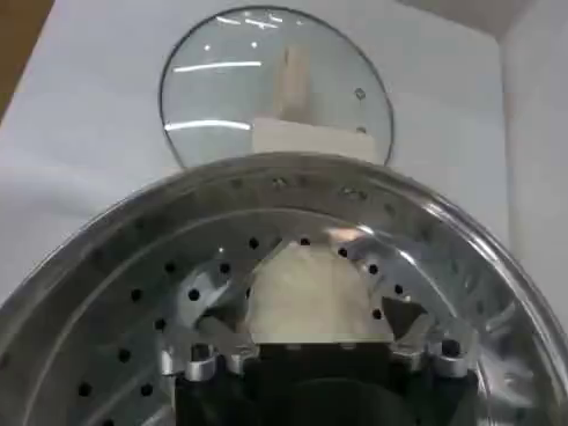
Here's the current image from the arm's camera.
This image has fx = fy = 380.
Operator: What depth would a depth sensor at the camera report for the surface at 135,347? A rough figure will do.
Robot: 8 inches
Operator: Of the small pale cream baozi at pixel 309,295 and the surface at 133,28, which one is farther from the camera?
Robot: the surface at 133,28
Operator: Give me the range from the camera to the surface at 514,301. A rough figure will do.
Robot: 8 inches
Operator: Depth of the surface at 493,229 from the viewer? A rough figure will do.
Robot: 18 inches
